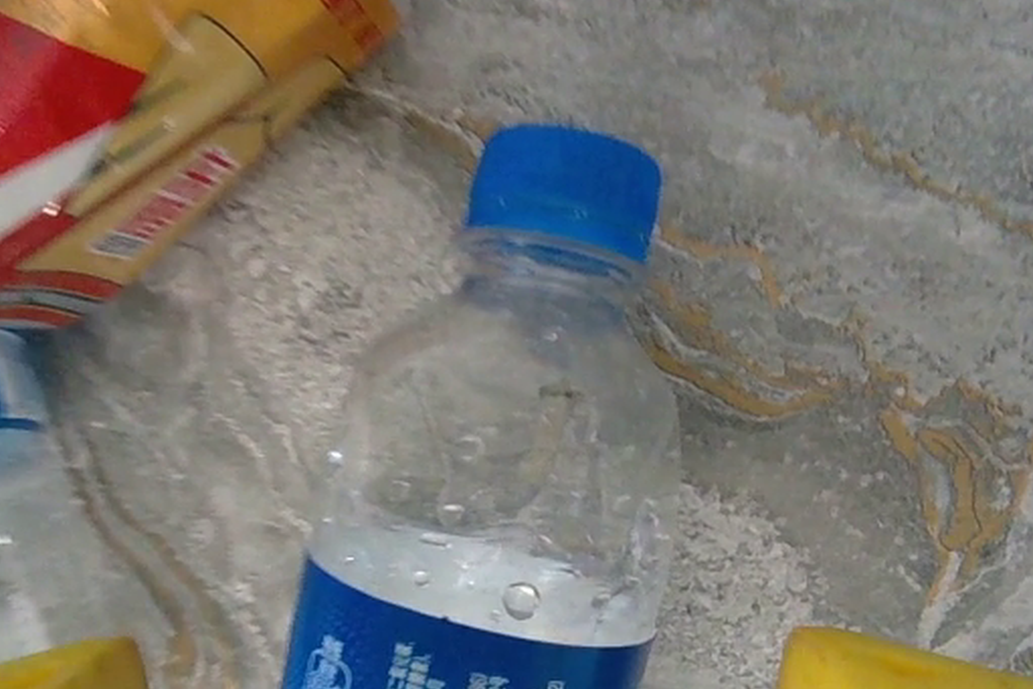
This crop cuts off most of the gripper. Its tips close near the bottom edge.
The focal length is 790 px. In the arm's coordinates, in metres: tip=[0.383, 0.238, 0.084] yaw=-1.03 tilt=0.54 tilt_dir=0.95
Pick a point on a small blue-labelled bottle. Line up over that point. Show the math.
Small blue-labelled bottle: pixel (482, 617)
Where the gripper would land: (477, 655)
Offset right in the image ≈ 0.001 m
Offset up in the image ≈ 0.005 m
Image right, in the arm's axes = (cos(yaw), sin(yaw)) = (cos(-1.03), sin(-1.03)) = (0.515, -0.857)
Image up, in the arm's axes = (-sin(yaw), cos(yaw)) = (0.857, 0.515)
Move = offset right × image right + offset up × image up = 0.001 × (0.515, -0.857) + 0.005 × (0.857, 0.515) = (0.005, 0.002) m
New position = tip + move = (0.383, 0.238) + (0.005, 0.002) = (0.388, 0.240) m
Distance to move = √(0.005² + 0.002²) = 0.005 m
Lined up already (within 0.02 m)? 0.005 < 0.02, so yes
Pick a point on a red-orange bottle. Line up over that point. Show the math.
Red-orange bottle: pixel (29, 114)
Where the gripper would land: (477, 655)
Offset right in the image ≈ -0.065 m
Offset up in the image ≈ 0.076 m
Image right, in the arm's axes = (cos(yaw), sin(yaw)) = (cos(-1.03), sin(-1.03)) = (0.515, -0.857)
Image up, in the arm's axes = (-sin(yaw), cos(yaw)) = (0.857, 0.515)
Move = offset right × image right + offset up × image up = -0.065 × (0.515, -0.857) + 0.076 × (0.857, 0.515) = (0.032, 0.095) m
New position = tip + move = (0.383, 0.238) + (0.032, 0.095) = (0.415, 0.333) m
Distance to move = √(0.032² + 0.095²) = 0.100 m
Lined up already (within 0.02 m)? 0.100 ≥ 0.02, so no
